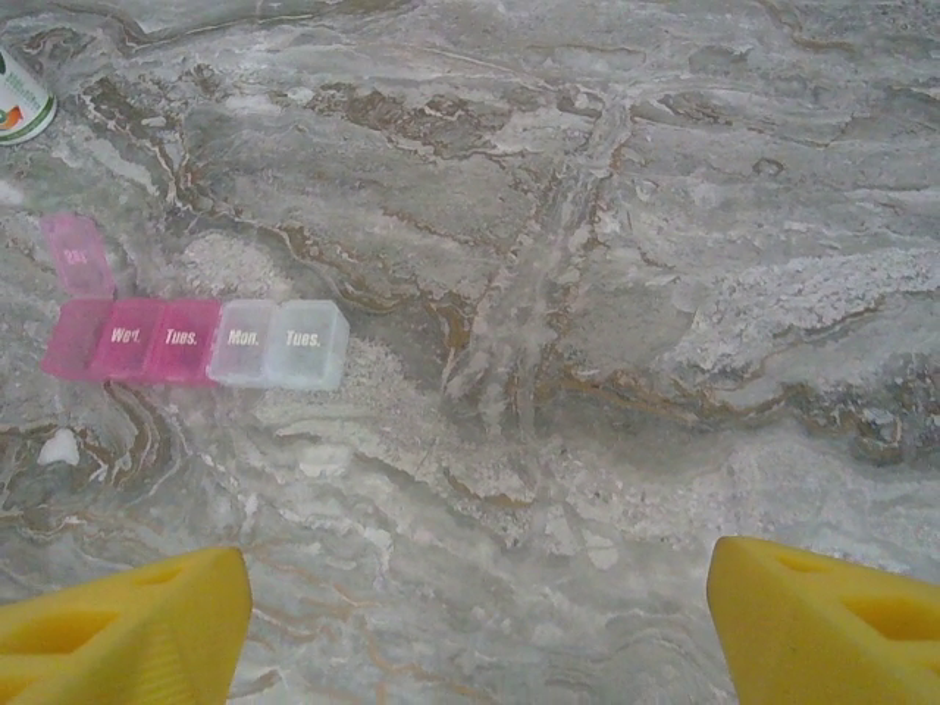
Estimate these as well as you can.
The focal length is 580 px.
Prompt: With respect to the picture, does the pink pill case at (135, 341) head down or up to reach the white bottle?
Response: up

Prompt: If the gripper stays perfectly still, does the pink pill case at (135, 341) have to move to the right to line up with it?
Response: yes

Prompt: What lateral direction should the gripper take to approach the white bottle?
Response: left

